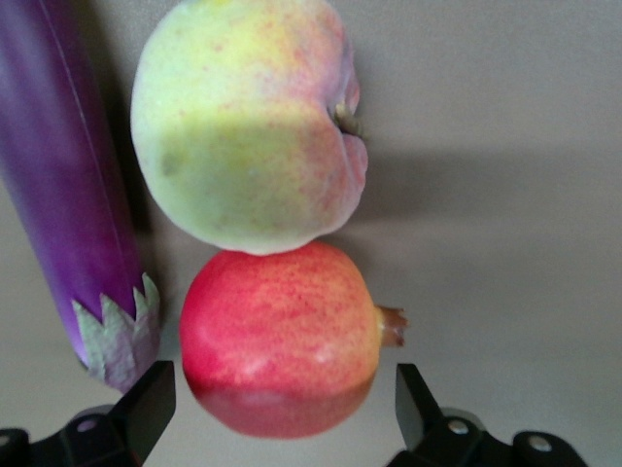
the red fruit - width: 7.4cm
